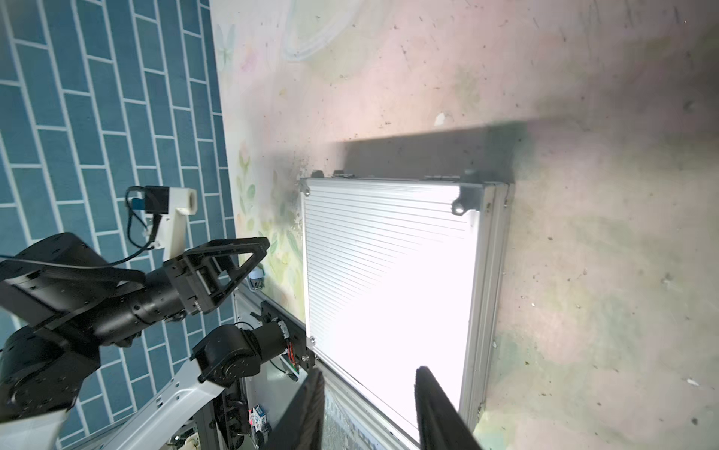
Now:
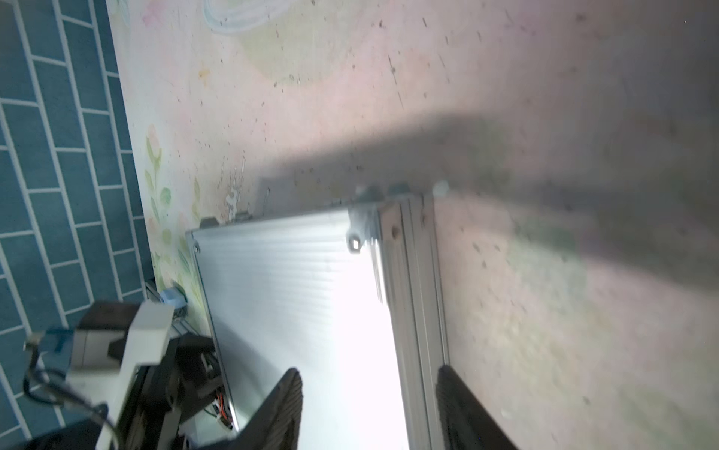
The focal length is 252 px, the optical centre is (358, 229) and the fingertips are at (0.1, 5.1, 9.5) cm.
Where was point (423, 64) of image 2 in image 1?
[422, 43]
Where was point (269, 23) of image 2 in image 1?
[326, 46]
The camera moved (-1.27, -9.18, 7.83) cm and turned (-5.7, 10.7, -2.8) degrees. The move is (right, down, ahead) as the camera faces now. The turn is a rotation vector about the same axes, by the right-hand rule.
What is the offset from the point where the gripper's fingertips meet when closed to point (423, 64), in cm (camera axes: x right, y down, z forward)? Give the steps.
Match in image 1: (422, 43)
Lens distortion: small, but non-square pixels can throw off triangulation
Depth ≈ 14.5 cm
Right of the camera ≈ 3.7 cm
Down from the camera ≈ -8.8 cm
From the fingertips = (right, down, depth) - fingertips = (3.7, -8.8, 14.5) - (0.1, 5.1, 9.5) = (3.6, -13.9, 5.0) cm
Would the fingertips close on that exact spot? no
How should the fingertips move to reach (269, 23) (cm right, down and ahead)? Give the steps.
Match in image 1: (326, 46)
Lens distortion: small, but non-square pixels can throw off triangulation
Depth ≈ 20.6 cm
Right of the camera ≈ -7.4 cm
Down from the camera ≈ -15.7 cm
From the fingertips = (right, down, depth) - fingertips = (-7.4, -15.7, 20.6) - (0.1, 5.1, 9.5) = (-7.5, -20.8, 11.1) cm
Would the fingertips close on that exact spot? no
